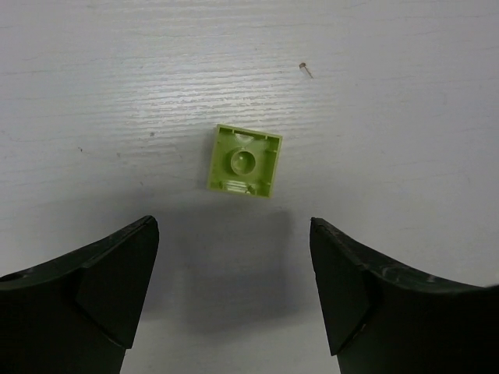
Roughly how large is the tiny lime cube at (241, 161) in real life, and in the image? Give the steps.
Actual size ≈ 3.1 cm
Edges: (212, 156), (276, 167)
Size in the image = √((276 - 212)² + (167 - 156)²) = 65 px
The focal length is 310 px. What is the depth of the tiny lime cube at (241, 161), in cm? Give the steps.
Depth = focal length · actual size / size in the image = 310 · 3.1 / 65 = 14.8 cm
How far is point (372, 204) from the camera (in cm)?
18.2
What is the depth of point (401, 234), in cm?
18.7
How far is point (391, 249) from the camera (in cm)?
18.8
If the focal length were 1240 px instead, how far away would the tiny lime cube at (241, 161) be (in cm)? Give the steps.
Depth = focal length · actual size / size in the image = 1240 · 3.1 / 65 = 59.1 cm
